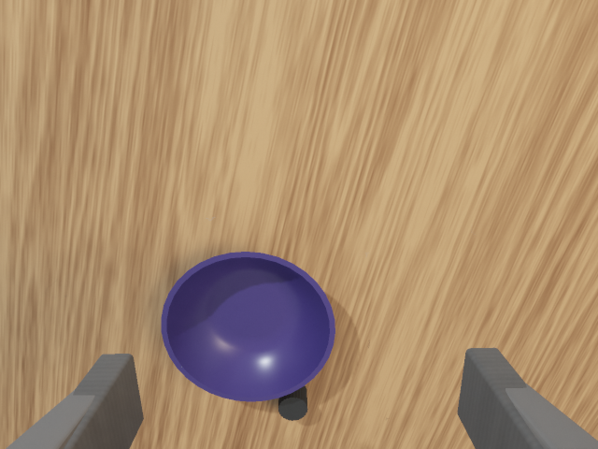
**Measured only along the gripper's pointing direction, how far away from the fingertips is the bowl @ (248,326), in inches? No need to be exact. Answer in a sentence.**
For the fingertips to be even with the bowl @ (248,326), the arm must advance 5 in.

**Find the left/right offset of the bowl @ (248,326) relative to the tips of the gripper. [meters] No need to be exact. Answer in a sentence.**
The off-center distance of the bowl @ (248,326) from the gripper centerline is 0.03 m left.

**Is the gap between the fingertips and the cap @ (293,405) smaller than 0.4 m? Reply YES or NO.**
YES

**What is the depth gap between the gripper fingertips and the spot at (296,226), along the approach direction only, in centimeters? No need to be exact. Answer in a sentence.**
Along the gripper's pointing direction, the spot at (296,226) lies ahead of the fingertips by 13 cm.

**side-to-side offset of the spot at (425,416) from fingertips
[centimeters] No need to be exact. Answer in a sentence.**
The TCP must translate sideways to align with the spot at (425,416), by 9 cm right.

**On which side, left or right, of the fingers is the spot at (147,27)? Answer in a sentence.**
Measured against the claw, the spot at (147,27) lies left.

